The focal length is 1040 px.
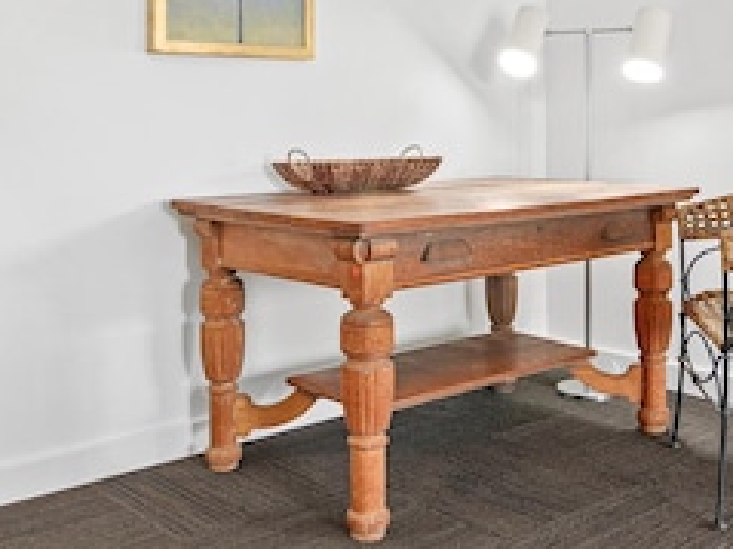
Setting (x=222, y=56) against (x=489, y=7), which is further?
(x=489, y=7)

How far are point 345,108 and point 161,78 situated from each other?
643mm

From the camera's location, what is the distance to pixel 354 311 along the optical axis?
2.36 metres

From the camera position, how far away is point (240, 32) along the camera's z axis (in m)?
2.92

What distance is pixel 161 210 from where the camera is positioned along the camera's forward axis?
2.85 metres

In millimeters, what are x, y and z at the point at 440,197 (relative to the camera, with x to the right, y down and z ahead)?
(200, -210, 2769)

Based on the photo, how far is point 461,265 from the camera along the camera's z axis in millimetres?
2525

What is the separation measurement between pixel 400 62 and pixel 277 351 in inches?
39.5

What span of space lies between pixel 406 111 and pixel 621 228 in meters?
0.86

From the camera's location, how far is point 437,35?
3.45m

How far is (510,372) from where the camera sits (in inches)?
114

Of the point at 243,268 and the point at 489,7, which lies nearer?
the point at 243,268

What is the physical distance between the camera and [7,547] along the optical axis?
2428 millimetres

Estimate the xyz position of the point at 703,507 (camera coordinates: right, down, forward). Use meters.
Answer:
(0.81, 0.55, 2.52)

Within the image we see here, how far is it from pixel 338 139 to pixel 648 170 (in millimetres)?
1095

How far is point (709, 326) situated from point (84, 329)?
157 cm

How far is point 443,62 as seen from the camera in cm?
348

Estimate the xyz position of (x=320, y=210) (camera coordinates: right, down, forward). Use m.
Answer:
(-0.10, -0.16, 2.46)

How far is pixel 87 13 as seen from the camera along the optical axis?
264 cm

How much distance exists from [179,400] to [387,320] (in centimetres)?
83
